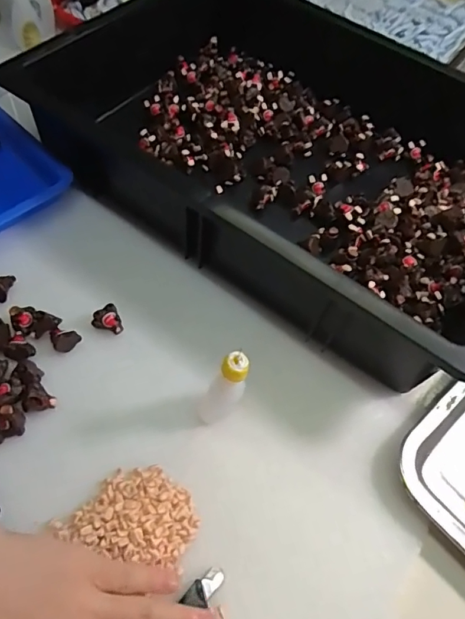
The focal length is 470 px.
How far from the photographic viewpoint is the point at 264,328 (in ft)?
1.258

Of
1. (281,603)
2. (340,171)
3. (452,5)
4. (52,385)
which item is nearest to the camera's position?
(281,603)

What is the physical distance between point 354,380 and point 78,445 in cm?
21.3

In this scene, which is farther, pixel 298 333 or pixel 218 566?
pixel 298 333

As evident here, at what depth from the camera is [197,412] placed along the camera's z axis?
348mm

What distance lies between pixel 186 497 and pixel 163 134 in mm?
349

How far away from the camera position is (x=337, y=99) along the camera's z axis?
535mm

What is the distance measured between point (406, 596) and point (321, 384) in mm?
147

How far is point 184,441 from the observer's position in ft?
1.098

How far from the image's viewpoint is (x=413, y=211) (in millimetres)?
430

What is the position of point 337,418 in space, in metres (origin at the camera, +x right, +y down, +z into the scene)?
(0.078, 0.083, 0.353)

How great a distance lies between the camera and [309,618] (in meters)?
0.287

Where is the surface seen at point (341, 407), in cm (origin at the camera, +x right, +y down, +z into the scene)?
(8.3, 7.6, 35.7)

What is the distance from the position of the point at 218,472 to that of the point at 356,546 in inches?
4.03

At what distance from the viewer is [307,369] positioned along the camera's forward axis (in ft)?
1.210

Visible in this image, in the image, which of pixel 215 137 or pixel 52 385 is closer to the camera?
pixel 52 385

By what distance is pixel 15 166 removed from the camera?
17.17 inches

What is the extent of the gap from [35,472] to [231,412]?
5.53 inches

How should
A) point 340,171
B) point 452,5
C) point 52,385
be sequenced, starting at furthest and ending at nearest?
1. point 452,5
2. point 340,171
3. point 52,385

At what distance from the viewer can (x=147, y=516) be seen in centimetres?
29.3

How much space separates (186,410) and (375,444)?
0.464ft

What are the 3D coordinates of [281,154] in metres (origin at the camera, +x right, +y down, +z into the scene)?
(0.050, -0.159, 0.491)

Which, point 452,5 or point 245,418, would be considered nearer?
point 245,418
